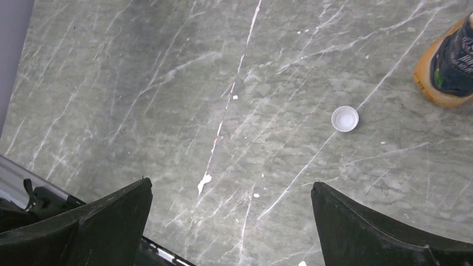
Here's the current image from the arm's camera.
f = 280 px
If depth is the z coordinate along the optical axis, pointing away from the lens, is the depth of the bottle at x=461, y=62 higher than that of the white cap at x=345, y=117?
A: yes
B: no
B: no
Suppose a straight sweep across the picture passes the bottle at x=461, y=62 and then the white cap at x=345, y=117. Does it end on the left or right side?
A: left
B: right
A: left
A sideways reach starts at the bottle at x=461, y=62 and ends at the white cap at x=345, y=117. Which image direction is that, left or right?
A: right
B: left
B: left
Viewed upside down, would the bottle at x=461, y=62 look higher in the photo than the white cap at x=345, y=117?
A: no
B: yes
A: no
